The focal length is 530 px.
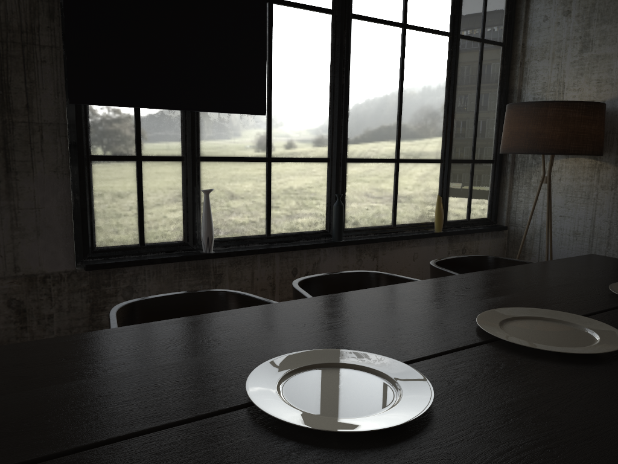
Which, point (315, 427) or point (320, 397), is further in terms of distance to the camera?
point (320, 397)

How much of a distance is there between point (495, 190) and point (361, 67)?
189 centimetres

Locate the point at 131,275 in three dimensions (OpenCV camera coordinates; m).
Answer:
(-1.07, 0.16, 3.23)

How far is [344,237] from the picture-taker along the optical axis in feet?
13.6

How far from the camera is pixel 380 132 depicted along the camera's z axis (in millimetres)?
4215

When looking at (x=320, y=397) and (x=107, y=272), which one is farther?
(x=107, y=272)

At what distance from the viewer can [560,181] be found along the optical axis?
4631 millimetres

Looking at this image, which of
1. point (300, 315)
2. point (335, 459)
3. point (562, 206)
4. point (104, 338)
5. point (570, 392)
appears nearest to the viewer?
point (335, 459)

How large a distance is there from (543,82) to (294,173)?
2.49 m

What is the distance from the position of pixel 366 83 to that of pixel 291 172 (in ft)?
3.04

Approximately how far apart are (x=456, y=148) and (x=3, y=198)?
3.53 metres

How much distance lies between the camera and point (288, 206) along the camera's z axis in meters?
3.87

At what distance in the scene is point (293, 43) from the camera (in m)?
3.67

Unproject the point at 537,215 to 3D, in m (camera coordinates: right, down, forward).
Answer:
(2.07, -0.30, 4.85)

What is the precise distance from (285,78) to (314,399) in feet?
8.99

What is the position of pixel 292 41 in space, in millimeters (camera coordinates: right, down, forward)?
(-114, -1420, 3669)

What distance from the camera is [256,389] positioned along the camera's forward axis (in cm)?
147

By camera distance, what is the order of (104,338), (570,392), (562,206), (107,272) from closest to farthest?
(570,392) < (104,338) < (107,272) < (562,206)

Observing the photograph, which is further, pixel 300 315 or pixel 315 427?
pixel 300 315

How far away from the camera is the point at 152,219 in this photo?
3.35m

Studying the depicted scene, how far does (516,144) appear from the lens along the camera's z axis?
408 cm

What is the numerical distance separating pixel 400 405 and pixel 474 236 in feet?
12.2

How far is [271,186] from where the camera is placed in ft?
12.4
